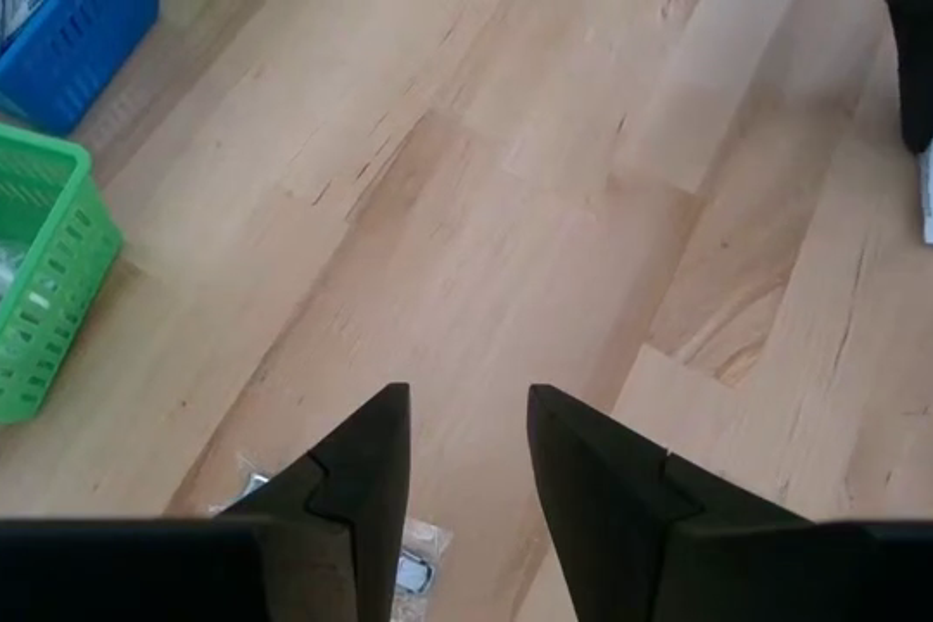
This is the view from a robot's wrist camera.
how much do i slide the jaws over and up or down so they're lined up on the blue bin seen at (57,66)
Left: 0.171 meters, up: 0.076 meters
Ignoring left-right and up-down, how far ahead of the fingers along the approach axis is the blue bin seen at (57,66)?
Approx. 0.169 meters
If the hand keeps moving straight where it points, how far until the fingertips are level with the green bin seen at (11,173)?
Approx. 0.131 meters
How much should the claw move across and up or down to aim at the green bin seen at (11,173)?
Left: 0.175 meters, up: 0.033 meters
